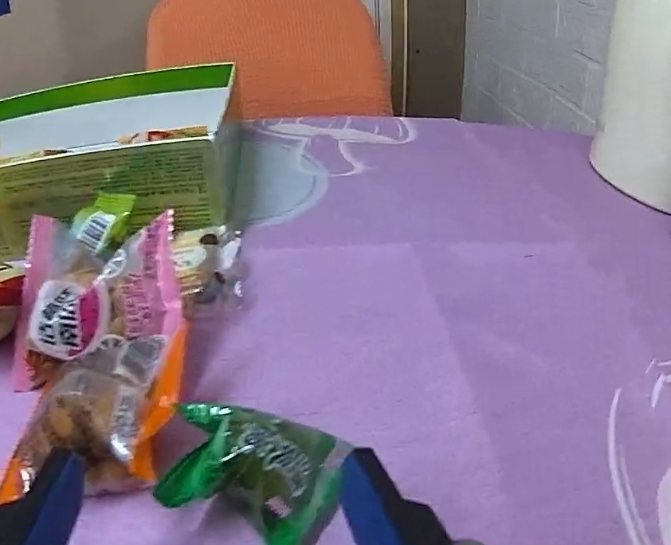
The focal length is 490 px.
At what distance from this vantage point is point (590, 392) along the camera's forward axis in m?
0.205

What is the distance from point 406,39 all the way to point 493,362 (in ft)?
3.153

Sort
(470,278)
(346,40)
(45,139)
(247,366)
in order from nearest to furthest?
(247,366) → (470,278) → (45,139) → (346,40)

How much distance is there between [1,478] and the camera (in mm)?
141

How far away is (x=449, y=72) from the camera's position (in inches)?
40.90

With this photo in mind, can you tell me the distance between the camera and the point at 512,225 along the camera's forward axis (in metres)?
0.321

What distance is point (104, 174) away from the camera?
245 millimetres

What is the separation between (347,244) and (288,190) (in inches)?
3.14

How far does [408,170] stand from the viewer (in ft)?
1.245

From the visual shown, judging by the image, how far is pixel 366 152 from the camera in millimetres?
405

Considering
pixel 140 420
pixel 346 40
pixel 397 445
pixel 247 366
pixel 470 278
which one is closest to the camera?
pixel 140 420

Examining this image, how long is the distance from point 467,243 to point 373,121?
222mm

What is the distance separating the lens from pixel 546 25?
65.5cm

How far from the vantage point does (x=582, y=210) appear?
35.2 cm

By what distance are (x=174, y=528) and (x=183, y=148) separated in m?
0.185

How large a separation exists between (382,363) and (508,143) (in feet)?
1.081

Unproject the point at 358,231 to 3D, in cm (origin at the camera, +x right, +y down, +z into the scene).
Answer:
(1.4, -2.5, 30.1)

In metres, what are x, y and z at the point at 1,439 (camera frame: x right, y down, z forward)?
(-0.137, 0.069, 0.161)

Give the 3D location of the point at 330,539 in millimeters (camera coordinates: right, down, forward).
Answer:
(2, 87, 145)

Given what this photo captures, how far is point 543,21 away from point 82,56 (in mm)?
760

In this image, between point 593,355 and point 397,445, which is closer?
point 397,445

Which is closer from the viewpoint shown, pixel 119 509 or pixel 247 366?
pixel 119 509
